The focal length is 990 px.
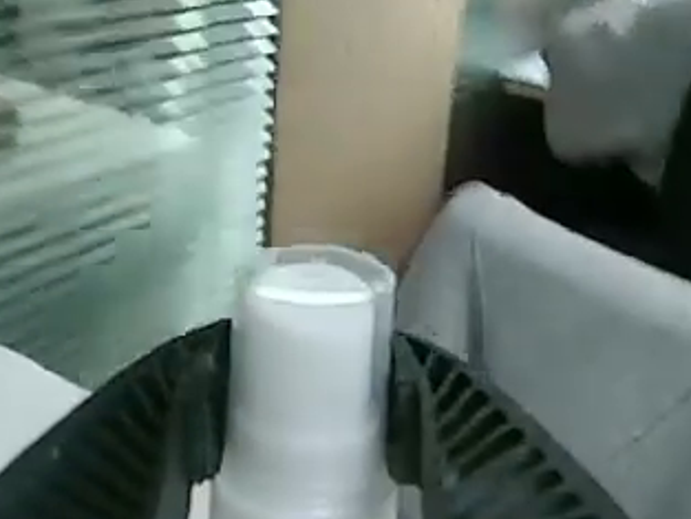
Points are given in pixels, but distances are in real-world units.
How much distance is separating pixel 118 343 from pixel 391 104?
42.0 centimetres

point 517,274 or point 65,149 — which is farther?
point 65,149

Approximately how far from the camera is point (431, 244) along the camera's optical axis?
0.56m

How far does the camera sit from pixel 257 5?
1019mm

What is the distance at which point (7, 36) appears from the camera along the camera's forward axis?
31.75 inches

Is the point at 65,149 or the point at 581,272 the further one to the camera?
the point at 65,149

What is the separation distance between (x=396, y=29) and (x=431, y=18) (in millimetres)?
71

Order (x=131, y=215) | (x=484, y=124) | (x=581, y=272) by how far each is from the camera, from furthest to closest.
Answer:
(x=484, y=124) > (x=131, y=215) > (x=581, y=272)

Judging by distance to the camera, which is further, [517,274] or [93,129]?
[93,129]

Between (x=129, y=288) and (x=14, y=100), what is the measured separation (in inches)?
9.86

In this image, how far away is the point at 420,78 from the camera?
1.21m

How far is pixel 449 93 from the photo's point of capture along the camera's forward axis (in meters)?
1.27

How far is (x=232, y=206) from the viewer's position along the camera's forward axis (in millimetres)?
1096

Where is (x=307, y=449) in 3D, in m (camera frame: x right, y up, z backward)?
(-0.005, -0.024, -0.128)

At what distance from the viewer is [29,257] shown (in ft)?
2.96

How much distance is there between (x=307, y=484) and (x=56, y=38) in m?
0.79

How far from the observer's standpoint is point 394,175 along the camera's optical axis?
1224 mm

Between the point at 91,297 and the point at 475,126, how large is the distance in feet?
2.10

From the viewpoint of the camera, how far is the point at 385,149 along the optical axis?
1193 mm

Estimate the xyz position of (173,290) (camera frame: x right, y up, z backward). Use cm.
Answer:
(-18.4, -3.3, -106.5)

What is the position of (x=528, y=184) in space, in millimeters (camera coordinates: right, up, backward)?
(273, 112, -1477)

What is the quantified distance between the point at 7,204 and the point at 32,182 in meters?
0.03

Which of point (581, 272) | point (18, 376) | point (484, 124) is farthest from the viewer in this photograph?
point (484, 124)
